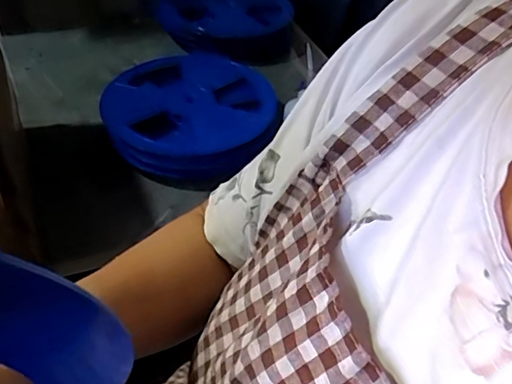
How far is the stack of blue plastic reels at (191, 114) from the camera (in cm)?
95.6
